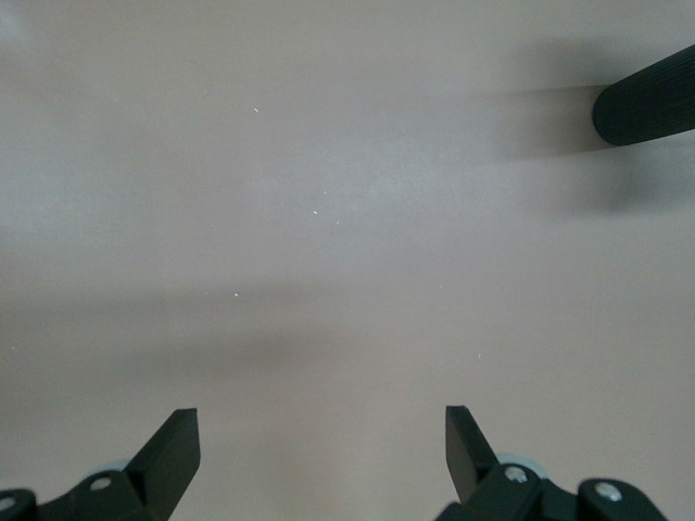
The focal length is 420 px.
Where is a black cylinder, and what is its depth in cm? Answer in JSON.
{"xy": [647, 109], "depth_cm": 52.5}
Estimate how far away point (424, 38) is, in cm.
61.0
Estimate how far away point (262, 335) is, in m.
0.644
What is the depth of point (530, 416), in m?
0.680
